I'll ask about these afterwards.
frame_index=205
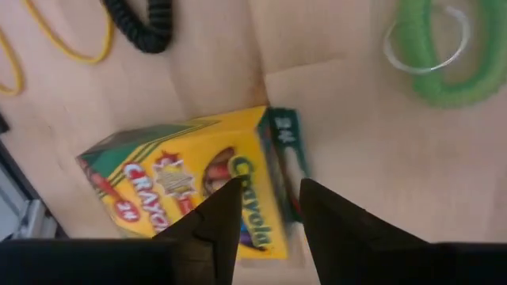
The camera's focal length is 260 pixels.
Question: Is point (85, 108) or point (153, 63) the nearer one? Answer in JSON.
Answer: {"estimate": "point (153, 63)"}

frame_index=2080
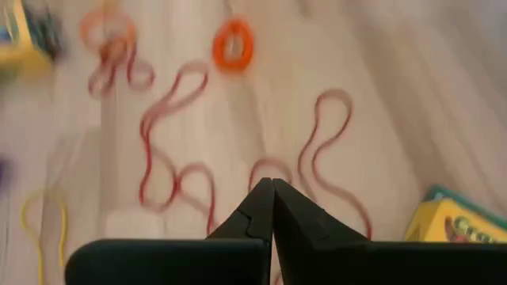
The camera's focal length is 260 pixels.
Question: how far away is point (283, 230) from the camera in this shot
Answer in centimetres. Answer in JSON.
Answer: {"estimate_cm": 8.2}

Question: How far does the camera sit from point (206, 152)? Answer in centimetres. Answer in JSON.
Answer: {"estimate_cm": 21.6}

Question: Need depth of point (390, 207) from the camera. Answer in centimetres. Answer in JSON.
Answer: {"estimate_cm": 19.2}

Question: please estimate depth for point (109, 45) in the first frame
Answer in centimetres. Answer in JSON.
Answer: {"estimate_cm": 12.8}

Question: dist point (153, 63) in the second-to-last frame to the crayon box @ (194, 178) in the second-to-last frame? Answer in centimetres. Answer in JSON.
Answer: {"estimate_cm": 6.1}

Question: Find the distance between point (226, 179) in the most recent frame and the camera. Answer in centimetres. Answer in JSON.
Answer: {"estimate_cm": 20.6}

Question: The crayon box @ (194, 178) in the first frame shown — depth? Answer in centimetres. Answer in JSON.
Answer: {"estimate_cm": 11.5}

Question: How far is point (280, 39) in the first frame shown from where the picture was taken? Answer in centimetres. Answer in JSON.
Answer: {"estimate_cm": 10.8}

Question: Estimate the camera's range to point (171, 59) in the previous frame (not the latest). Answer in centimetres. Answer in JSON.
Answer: {"estimate_cm": 12.3}

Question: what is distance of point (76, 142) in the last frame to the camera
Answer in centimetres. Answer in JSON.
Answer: {"estimate_cm": 22.6}

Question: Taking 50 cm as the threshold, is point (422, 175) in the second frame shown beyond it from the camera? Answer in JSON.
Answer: {"estimate": false}

